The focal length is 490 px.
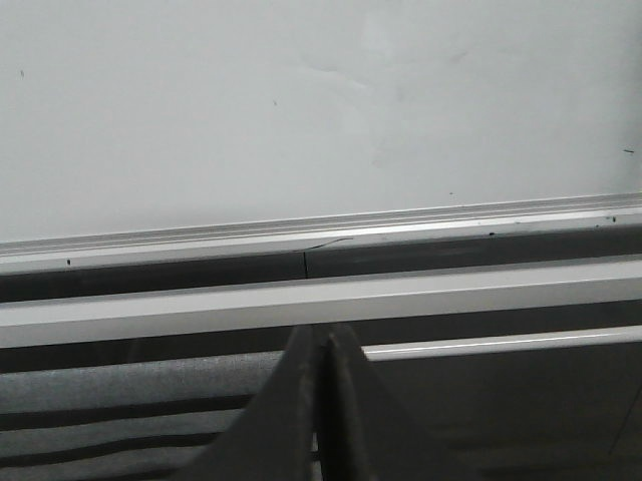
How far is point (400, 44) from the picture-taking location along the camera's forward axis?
0.702 feet

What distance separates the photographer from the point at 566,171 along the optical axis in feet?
0.829

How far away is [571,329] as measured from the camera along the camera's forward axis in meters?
0.328

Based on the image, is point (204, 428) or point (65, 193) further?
point (204, 428)

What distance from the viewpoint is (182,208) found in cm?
26.0

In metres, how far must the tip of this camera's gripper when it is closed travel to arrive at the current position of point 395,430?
0.045

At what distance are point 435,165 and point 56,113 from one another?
0.592ft

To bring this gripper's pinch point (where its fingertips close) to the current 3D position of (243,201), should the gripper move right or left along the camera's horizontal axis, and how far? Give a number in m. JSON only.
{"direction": "left", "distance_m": 0.041}

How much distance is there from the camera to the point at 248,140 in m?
0.238

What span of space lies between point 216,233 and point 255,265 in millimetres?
32

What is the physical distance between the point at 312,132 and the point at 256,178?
3.8cm

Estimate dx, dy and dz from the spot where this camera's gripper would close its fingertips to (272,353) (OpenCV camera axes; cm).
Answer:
(-3.3, 5.6, 21.7)

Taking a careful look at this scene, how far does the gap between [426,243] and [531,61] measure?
105 mm

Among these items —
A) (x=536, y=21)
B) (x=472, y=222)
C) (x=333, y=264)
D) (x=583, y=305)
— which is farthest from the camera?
(x=583, y=305)

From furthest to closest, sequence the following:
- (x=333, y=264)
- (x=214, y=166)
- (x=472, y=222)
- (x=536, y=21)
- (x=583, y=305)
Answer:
(x=583, y=305)
(x=333, y=264)
(x=472, y=222)
(x=214, y=166)
(x=536, y=21)

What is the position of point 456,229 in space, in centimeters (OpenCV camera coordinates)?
(7.3, 0.5, 26.8)

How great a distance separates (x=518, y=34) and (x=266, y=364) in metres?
0.248

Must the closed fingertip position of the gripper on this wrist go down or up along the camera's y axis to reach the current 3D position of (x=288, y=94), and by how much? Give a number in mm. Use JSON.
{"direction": "up", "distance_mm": 90}

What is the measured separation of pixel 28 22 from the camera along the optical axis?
0.671 ft

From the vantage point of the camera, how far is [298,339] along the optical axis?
10.2 centimetres

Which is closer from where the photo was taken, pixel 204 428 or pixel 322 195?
pixel 322 195

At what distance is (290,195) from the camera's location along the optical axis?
257 mm

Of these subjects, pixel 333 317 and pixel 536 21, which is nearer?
pixel 536 21

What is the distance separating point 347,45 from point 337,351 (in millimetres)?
155

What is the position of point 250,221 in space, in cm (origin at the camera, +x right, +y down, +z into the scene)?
(-3.8, 0.1, 26.6)

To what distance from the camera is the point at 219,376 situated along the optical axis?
0.339m

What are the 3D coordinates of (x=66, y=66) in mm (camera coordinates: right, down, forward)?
(-110, -66, 215)
